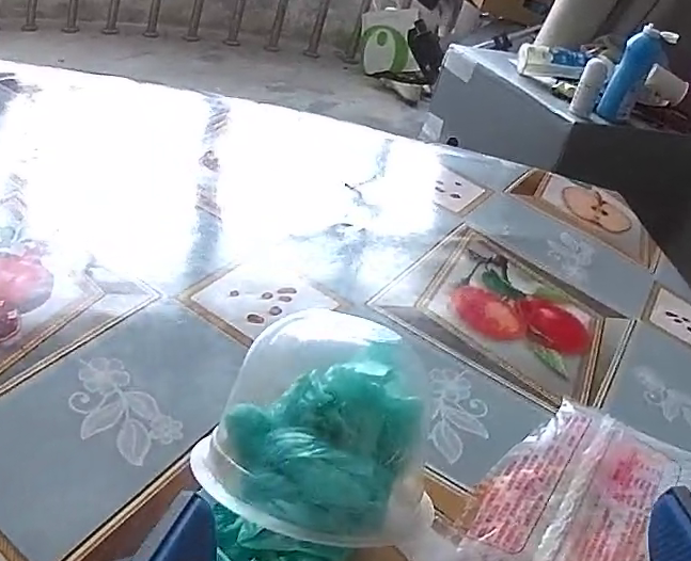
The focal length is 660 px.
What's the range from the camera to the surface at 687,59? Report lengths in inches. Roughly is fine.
The surface at 687,59 sits about 54 inches away.
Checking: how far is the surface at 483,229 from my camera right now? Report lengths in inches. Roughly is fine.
17 inches, roughly.
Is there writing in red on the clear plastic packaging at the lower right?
Yes, the clear packaging has red writing on it.
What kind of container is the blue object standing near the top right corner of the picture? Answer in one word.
Bottle
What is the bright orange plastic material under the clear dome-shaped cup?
It's green, not orange.
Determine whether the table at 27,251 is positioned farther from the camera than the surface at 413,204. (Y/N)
N
